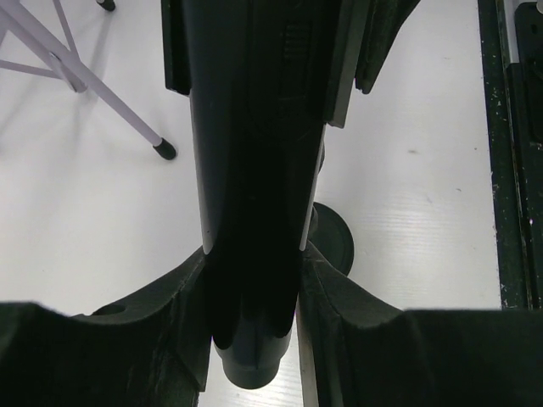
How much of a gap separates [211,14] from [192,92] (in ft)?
0.07

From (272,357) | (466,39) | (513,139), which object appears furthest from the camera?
(466,39)

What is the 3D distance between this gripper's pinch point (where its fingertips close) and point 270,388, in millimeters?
250

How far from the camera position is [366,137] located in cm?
40.5

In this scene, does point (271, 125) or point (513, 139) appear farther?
point (513, 139)

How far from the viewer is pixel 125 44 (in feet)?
1.60

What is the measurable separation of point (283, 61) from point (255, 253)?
55 millimetres

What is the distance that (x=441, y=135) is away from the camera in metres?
0.40

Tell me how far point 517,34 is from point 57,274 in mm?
647

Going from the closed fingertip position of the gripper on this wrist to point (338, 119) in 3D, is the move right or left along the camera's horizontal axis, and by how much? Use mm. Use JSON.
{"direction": "right", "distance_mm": 23}

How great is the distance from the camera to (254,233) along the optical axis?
98 mm

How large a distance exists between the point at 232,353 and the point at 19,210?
17.11 inches

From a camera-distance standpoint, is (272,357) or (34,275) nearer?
(272,357)

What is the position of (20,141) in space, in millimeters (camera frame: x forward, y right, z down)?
(457, -352, -92)

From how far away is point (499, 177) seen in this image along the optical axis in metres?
0.38

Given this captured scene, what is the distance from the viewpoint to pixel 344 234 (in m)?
0.37

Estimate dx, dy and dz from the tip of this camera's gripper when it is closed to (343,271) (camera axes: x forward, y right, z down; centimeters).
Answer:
(20.6, 8.1, 5.0)

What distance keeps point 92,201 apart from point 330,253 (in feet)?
0.99

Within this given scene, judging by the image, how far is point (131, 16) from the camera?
0.50 m

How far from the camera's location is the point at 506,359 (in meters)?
0.03

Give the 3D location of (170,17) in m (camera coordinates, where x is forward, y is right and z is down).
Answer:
(0.076, -0.024, -0.044)

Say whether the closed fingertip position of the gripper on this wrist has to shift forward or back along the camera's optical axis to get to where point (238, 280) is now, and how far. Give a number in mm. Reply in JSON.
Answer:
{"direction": "back", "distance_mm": 42}

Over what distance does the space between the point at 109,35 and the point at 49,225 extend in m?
0.30

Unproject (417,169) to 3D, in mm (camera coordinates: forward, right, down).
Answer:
(387, 168, -45)

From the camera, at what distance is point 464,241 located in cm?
35.8

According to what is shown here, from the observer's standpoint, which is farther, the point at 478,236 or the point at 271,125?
the point at 478,236

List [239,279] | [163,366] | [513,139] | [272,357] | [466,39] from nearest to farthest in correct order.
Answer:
[163,366] → [239,279] → [272,357] → [513,139] → [466,39]
